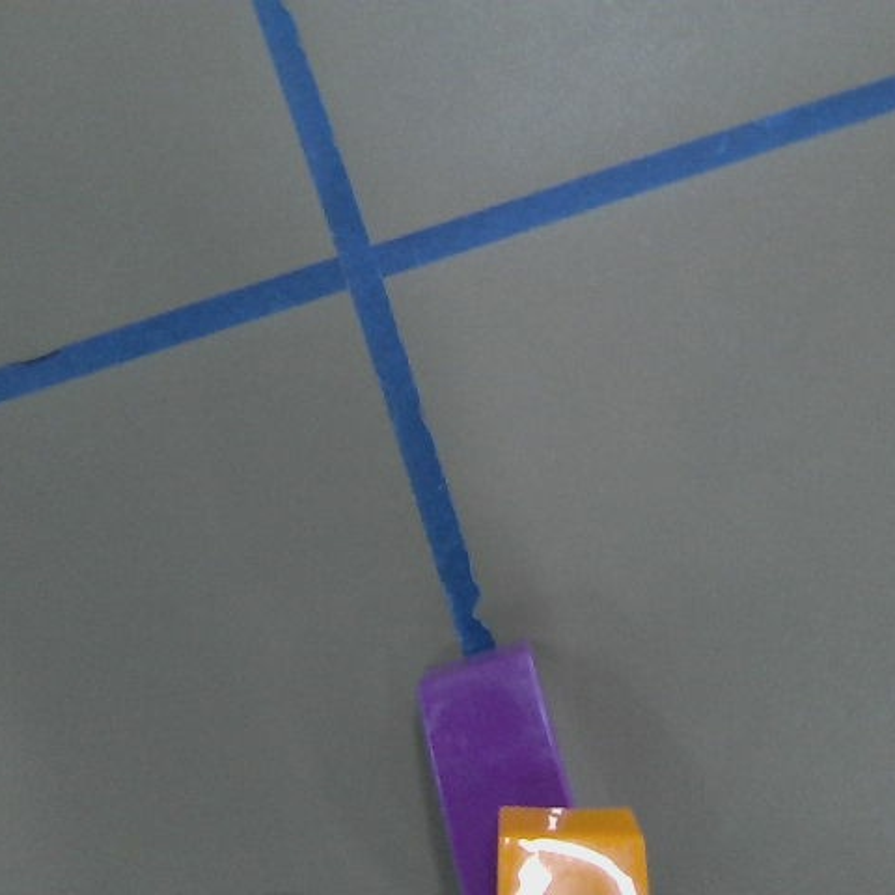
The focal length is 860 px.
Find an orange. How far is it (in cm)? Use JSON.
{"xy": [575, 854], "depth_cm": 18.7}
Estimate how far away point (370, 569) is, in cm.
24.3
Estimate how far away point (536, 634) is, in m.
0.241
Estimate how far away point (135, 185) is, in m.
0.251
